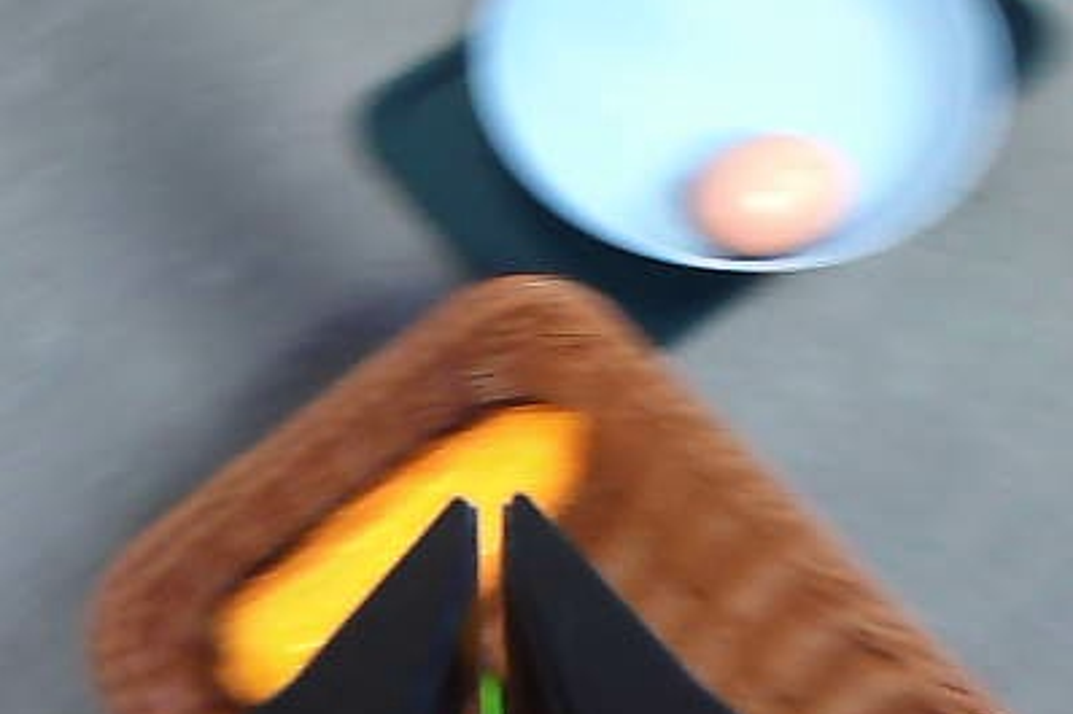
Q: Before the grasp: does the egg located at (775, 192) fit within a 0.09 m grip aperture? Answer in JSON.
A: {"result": true}
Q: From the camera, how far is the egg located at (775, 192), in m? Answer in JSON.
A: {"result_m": 0.462}
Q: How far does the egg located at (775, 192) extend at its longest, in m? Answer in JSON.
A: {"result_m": 0.065}
